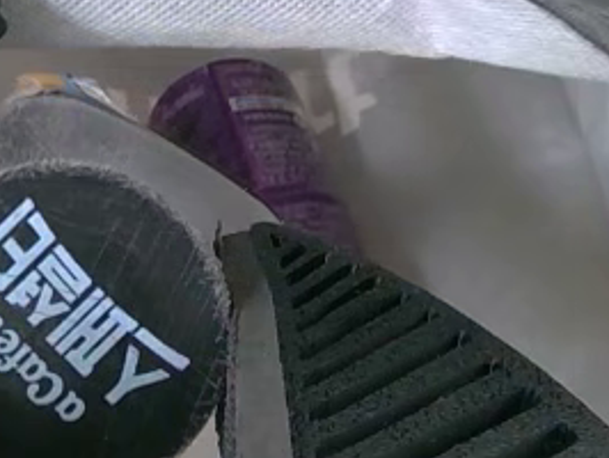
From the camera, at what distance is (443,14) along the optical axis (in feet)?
0.493

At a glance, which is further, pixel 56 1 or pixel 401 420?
pixel 56 1

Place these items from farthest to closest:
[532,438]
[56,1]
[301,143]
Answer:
[301,143] > [56,1] > [532,438]

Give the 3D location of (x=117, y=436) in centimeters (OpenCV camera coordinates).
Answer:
(-2.0, 2.2, 9.6)

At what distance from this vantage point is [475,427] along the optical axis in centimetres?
8.5

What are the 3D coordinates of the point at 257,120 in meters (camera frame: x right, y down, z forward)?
(-0.016, -0.036, 0.302)

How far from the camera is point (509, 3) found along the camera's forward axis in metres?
0.147

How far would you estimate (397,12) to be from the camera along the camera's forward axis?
150mm

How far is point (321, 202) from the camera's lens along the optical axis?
29.2 centimetres

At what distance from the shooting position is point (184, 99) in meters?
0.308

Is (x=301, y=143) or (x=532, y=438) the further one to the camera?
(x=301, y=143)

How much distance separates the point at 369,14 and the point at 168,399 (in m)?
0.080

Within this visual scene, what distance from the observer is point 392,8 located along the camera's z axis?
0.150m

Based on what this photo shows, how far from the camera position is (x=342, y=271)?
0.109 metres

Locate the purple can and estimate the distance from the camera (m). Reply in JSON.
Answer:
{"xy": [262, 143], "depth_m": 0.298}

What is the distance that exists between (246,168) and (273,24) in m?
0.143

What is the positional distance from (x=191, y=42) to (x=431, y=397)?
0.293ft
